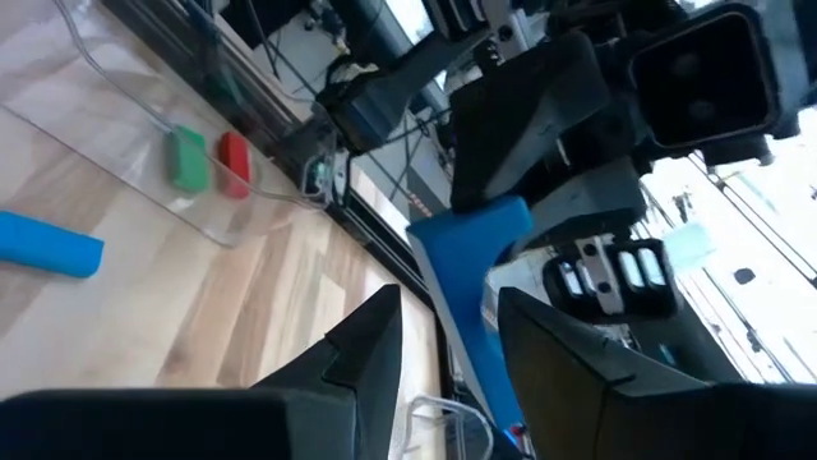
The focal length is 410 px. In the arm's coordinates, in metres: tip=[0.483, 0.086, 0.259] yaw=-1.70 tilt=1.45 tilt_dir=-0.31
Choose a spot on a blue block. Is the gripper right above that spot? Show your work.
Blue block: pixel (44, 247)
Going straight down, the gripper lands: below the image
Error right in the image ≈ -0.082 m
Error up in the image ≈ 0.122 m
Image right, in the arm's axes = (cos(yaw), sin(yaw)) = (cos(-1.70), sin(-1.70)) = (-0.129, -0.992)
Image up, in the arm's axes = (-sin(yaw), cos(yaw)) = (0.992, -0.129)
Move = error right × image right + error up × image up = -0.082 × (-0.129, -0.992) + 0.122 × (0.992, -0.129) = (0.132, 0.066) m
Target = tip + move = (0.483, 0.086) + (0.132, 0.066) = (0.615, 0.152) m
Length of the move = √(0.132² + 0.066²) = 0.148 m
Lined up (within 0.02 m)? 0.148 ≥ 0.02, so no
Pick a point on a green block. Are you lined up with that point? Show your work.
Green block: pixel (185, 178)
Going straight down, the gripper lands: below the image
Error right in the image ≈ -0.058 m
Error up in the image ≈ 0.237 m
Image right, in the arm's axes = (cos(yaw), sin(yaw)) = (cos(-1.70), sin(-1.70)) = (-0.129, -0.992)
Image up, in the arm's axes = (-sin(yaw), cos(yaw)) = (0.992, -0.129)
Move = error right × image right + error up × image up = -0.058 × (-0.129, -0.992) + 0.237 × (0.992, -0.129) = (0.243, 0.027) m
Target = tip + move = (0.483, 0.086) + (0.243, 0.027) = (0.726, 0.113) m
Length of the move = √(0.243² + 0.027²) = 0.244 m
Lined up (within 0.02 m)? 0.244 ≥ 0.02, so no
